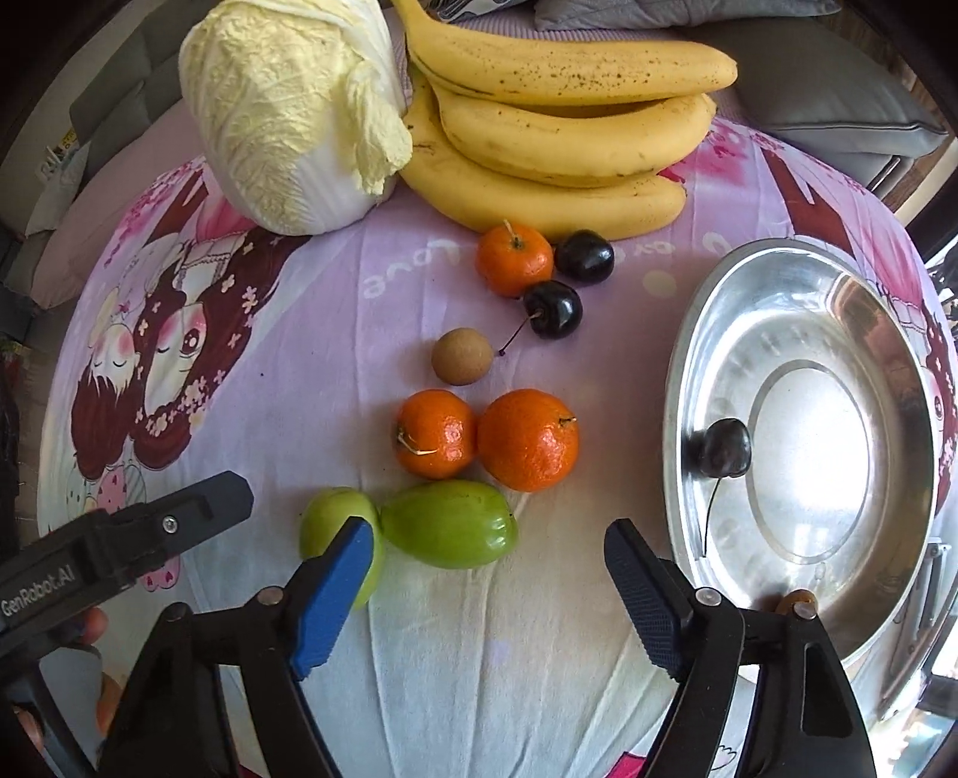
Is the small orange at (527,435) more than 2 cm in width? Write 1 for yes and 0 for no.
1

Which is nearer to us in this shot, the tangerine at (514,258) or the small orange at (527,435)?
The small orange

